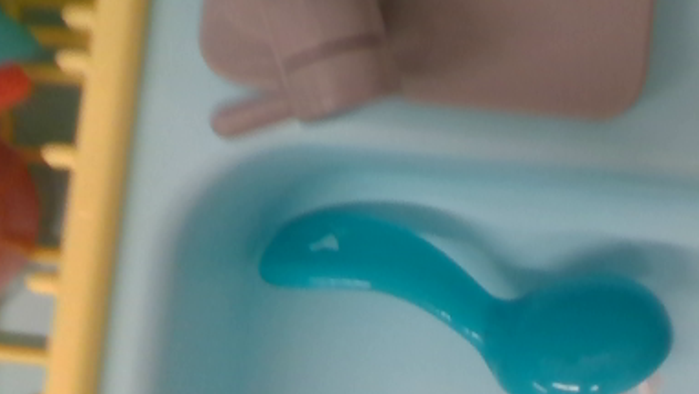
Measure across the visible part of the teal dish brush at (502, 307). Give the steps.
Physical span ≈ 9.0 cm
Opposite edges: (314, 212), (652, 384)
Apparent span = √((652 − 314)² + (384 − 212)²) = 379 px
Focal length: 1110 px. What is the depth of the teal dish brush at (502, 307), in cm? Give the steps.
Depth = focal length × physical span / apparent span = 1110 × 9.0 / 379 = 26.4 cm
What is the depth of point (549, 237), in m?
0.28
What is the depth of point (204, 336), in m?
0.24
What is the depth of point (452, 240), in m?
0.28
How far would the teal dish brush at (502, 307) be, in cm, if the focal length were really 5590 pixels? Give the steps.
Depth = focal length × physical span / apparent span = 5590 × 9.0 / 379 = 132.7 cm
